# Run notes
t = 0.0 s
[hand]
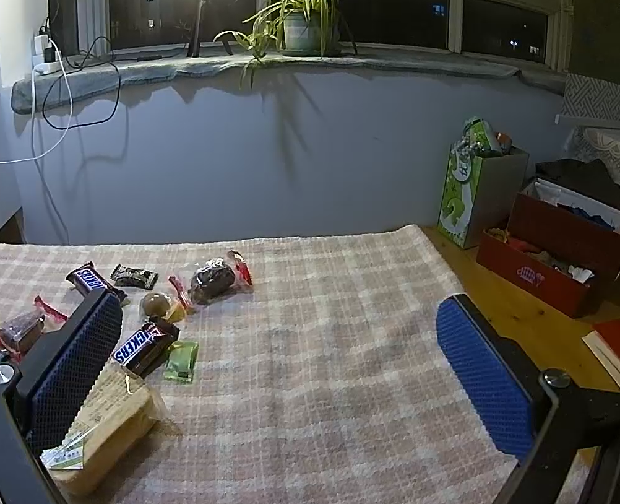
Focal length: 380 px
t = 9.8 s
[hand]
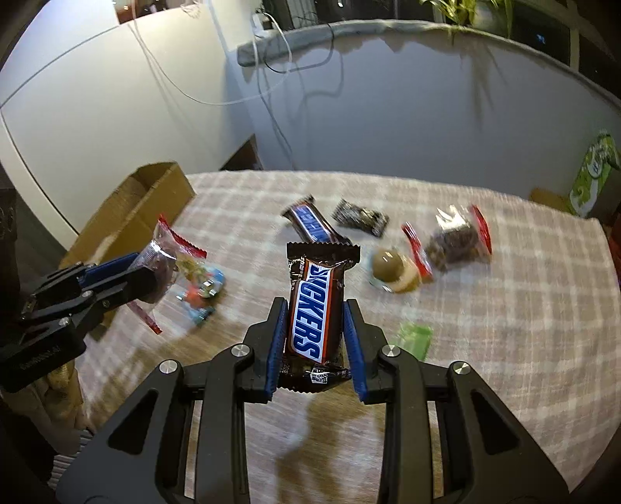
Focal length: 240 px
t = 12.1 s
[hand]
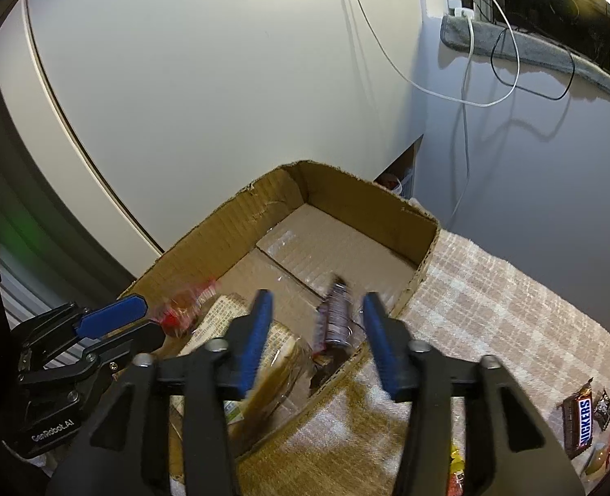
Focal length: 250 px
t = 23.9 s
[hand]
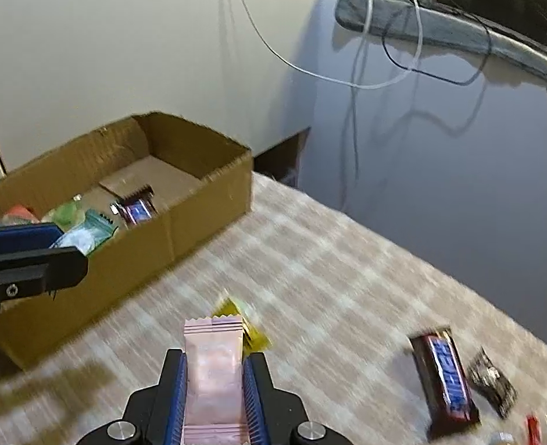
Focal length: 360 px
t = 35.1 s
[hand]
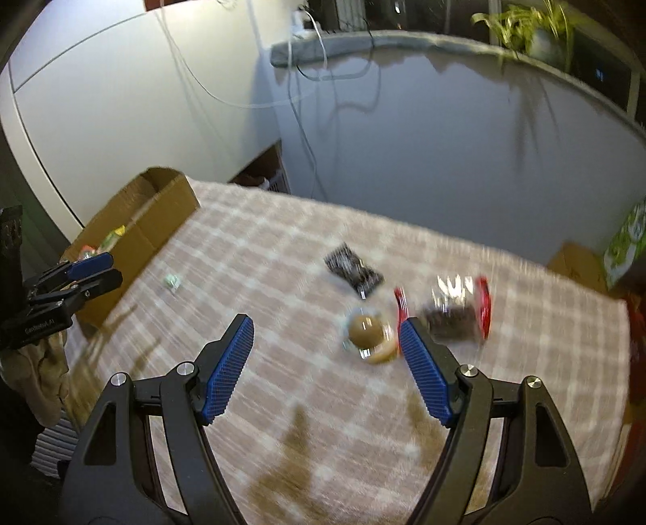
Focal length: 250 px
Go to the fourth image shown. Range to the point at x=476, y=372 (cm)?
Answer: 21.4
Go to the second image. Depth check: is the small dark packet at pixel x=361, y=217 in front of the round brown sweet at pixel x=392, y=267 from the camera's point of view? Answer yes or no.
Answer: No
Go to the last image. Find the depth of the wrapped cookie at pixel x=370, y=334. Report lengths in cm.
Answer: 18.0
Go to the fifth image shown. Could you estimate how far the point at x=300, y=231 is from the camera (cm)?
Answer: 27.7
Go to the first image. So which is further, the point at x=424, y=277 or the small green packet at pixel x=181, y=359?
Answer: point at x=424, y=277
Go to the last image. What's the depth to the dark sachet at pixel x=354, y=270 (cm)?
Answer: 22.3
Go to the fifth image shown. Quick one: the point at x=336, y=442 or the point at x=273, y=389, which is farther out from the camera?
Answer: point at x=273, y=389
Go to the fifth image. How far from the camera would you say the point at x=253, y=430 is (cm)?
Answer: 15.1
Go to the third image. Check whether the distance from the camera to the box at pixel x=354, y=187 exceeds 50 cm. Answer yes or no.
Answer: No
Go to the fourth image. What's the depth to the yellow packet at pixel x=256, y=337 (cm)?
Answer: 22.2
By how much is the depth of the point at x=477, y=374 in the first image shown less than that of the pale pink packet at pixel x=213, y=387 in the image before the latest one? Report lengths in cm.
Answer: 2.4
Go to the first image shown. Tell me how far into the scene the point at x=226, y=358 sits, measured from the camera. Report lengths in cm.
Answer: 32.3
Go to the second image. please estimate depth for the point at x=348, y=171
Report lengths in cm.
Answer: 77.1
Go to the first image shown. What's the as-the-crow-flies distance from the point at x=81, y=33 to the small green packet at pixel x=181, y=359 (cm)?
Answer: 147.7
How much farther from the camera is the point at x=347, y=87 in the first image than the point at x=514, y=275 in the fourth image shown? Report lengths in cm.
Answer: 17.4
